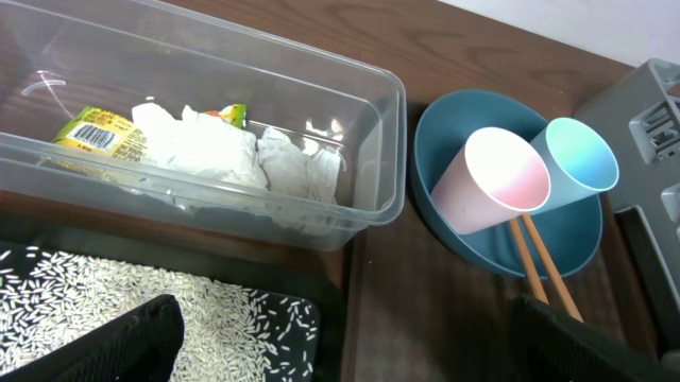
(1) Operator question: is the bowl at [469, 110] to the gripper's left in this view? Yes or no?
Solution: No
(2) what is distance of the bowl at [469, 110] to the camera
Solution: That's 14.9 inches.
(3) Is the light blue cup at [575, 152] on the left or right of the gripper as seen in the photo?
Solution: From what I can see, right.
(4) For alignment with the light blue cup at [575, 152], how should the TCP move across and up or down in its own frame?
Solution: Go 8.9 inches to the right and 1.6 inches down.
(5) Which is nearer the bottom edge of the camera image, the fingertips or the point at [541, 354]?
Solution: The point at [541, 354] is closer to the bottom edge than the fingertips.
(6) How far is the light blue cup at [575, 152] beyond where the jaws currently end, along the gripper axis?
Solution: About 9.7 inches, forward only.
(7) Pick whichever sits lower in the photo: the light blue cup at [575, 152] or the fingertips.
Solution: In the photo, the fingertips appear lower than the light blue cup at [575, 152].
